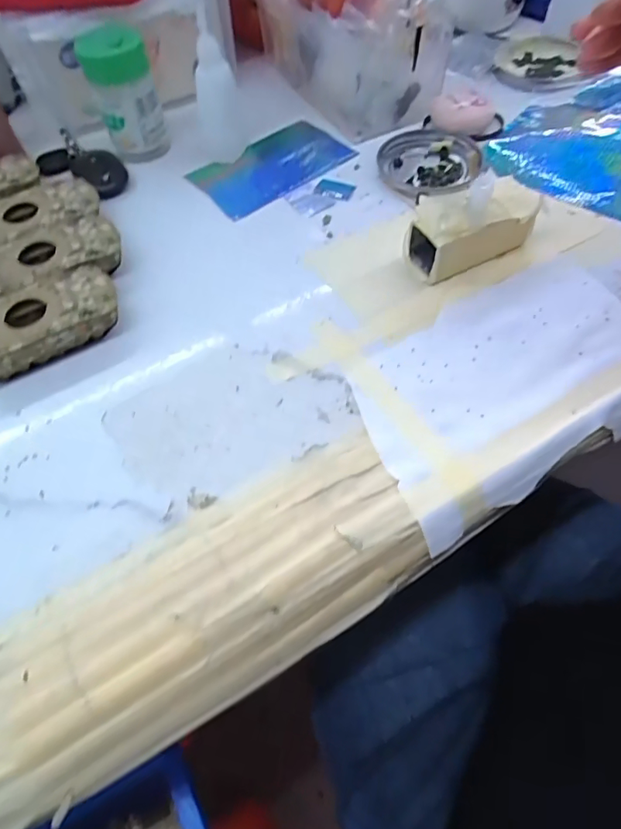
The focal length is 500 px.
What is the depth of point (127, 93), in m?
0.365
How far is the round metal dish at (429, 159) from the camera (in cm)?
38.5
